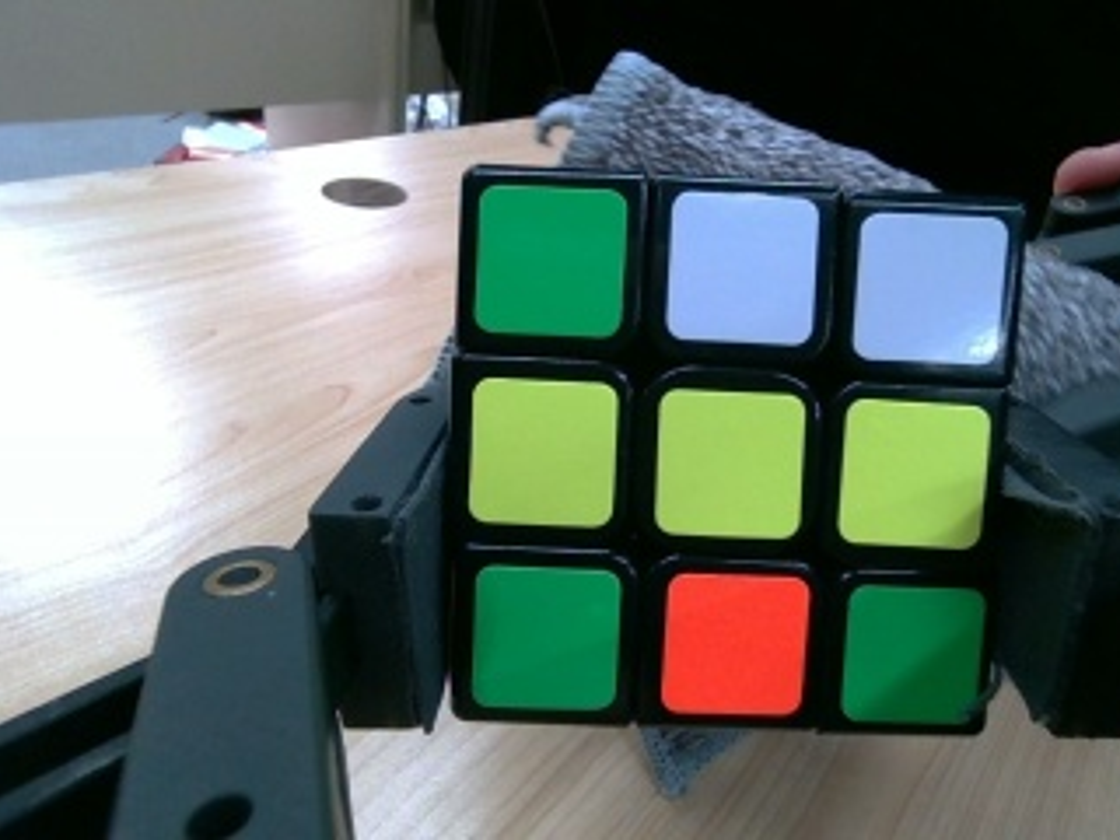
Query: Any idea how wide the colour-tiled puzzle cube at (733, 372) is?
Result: 60 millimeters.
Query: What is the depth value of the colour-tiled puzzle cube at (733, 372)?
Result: 83 millimeters.
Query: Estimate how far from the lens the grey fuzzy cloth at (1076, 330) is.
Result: 137 millimeters.
